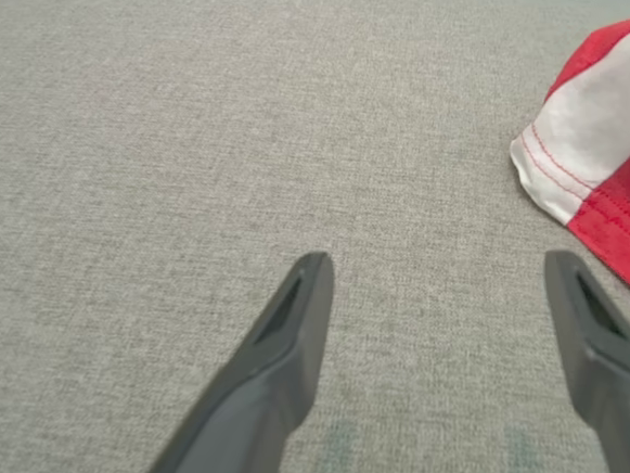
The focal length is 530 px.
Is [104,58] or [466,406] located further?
[104,58]

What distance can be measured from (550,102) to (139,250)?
0.484ft

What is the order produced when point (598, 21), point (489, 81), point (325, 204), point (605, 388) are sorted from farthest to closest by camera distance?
point (598, 21)
point (489, 81)
point (325, 204)
point (605, 388)

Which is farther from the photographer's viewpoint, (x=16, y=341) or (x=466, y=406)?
(x=16, y=341)

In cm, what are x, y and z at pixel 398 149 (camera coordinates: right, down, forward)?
(3.2, -3.5, 21.3)

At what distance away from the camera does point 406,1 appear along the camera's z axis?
1.061ft

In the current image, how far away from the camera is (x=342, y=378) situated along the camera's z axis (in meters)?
0.15

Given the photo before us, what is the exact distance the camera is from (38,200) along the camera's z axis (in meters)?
0.21

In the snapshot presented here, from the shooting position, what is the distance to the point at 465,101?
23.4cm

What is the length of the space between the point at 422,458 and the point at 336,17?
24.3cm

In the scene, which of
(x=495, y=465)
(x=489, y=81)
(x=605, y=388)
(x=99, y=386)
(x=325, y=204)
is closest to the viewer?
(x=605, y=388)

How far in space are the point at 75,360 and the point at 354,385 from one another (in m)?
0.08

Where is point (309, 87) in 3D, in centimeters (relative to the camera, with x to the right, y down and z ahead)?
(-0.3, -6.8, 24.8)

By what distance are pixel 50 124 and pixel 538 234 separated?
0.647 feet

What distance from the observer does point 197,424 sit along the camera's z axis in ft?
0.25

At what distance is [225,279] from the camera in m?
0.18

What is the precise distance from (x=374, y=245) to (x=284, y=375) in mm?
101

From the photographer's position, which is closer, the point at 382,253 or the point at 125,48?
the point at 382,253

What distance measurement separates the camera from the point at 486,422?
0.14 metres

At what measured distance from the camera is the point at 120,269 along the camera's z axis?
0.19 m

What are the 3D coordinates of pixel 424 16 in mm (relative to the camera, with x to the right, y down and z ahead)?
(62, -129, 303)

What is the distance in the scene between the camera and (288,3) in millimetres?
319

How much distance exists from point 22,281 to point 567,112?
18.3 centimetres
